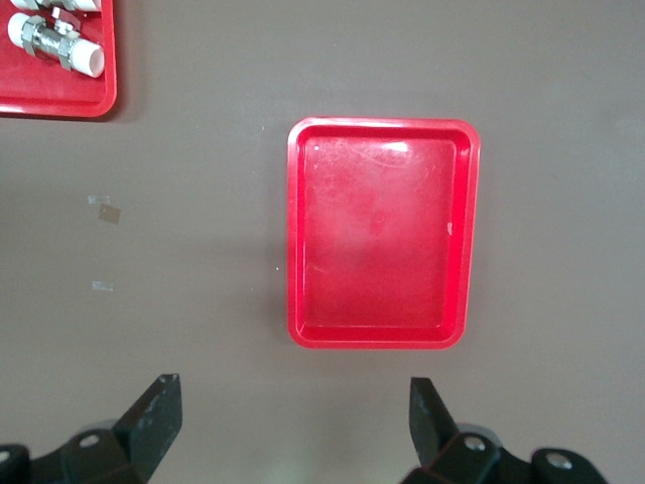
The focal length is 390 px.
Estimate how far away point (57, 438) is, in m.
0.633
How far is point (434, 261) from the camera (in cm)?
58.8
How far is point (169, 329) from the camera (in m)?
0.603
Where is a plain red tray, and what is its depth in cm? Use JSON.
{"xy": [381, 191], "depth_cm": 56.8}
